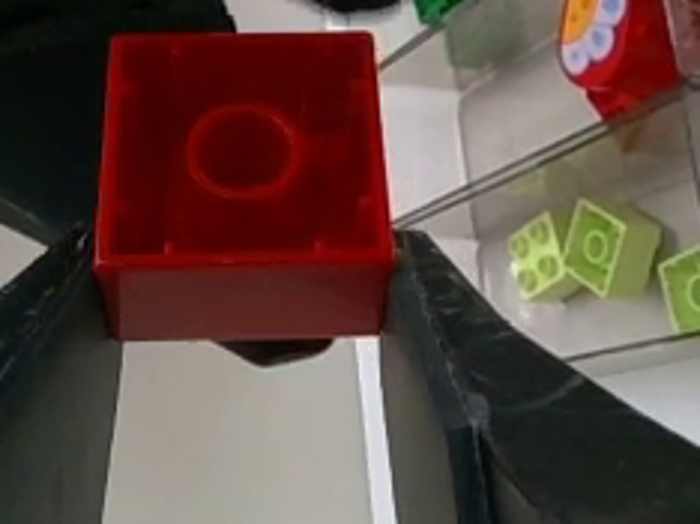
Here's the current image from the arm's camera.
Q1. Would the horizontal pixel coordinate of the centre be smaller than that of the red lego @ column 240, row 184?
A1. no

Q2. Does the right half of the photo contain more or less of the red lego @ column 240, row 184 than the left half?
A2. less

